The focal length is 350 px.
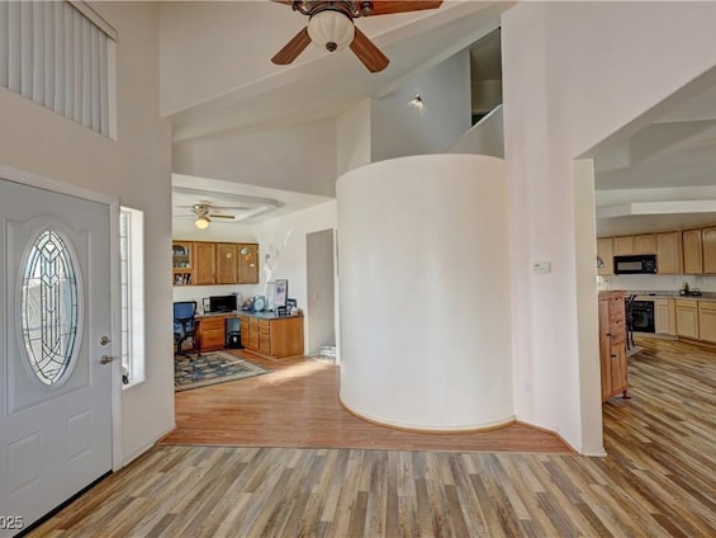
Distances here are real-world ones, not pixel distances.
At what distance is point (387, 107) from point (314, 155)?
1392 millimetres

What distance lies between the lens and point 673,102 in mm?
2005

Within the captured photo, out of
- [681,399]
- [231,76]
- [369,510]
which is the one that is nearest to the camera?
[369,510]

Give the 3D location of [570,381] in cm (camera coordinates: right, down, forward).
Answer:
(186, 98, 308)

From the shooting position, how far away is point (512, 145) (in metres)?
3.65

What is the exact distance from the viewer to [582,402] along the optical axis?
2.96 m

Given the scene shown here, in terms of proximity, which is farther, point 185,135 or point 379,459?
point 185,135

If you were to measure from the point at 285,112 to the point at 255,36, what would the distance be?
1.34 m

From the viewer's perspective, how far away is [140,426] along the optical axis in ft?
10.1

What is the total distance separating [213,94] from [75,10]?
1.07m

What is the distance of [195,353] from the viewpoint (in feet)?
23.4

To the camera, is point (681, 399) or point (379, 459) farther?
point (681, 399)

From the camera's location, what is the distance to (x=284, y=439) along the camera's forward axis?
10.9ft

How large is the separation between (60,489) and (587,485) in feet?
12.0

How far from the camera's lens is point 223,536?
82.2 inches

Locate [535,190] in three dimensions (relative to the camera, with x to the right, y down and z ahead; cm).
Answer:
(171, -76, 341)

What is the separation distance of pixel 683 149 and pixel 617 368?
2.42m

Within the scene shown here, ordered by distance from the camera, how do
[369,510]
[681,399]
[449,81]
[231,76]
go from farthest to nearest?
[449,81] → [681,399] → [231,76] → [369,510]

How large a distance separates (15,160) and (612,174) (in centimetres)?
586

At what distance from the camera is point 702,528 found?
6.89 feet

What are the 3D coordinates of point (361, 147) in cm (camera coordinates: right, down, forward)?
(6, -192, 558)

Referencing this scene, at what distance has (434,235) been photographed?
343cm
